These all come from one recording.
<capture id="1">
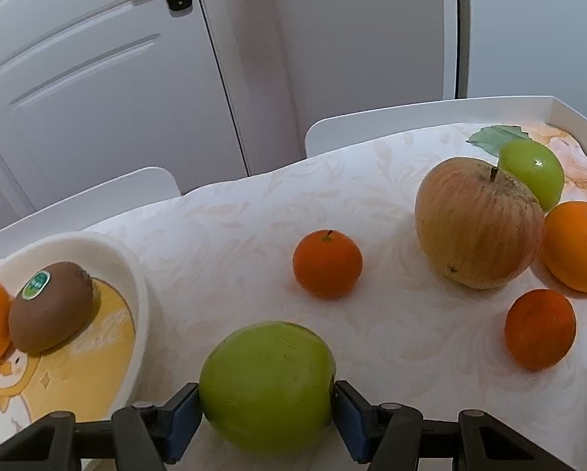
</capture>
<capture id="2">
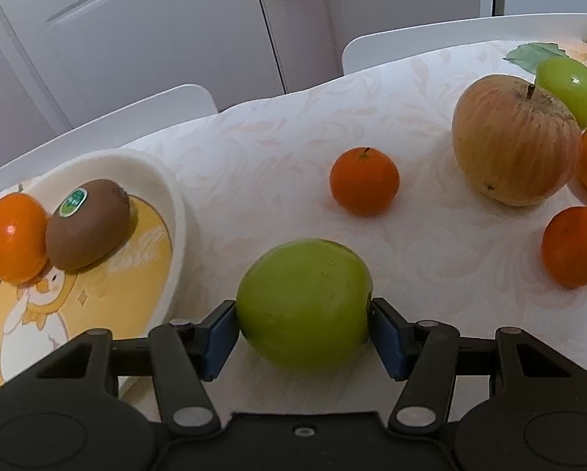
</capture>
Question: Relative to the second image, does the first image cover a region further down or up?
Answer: up

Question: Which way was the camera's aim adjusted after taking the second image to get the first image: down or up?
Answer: up

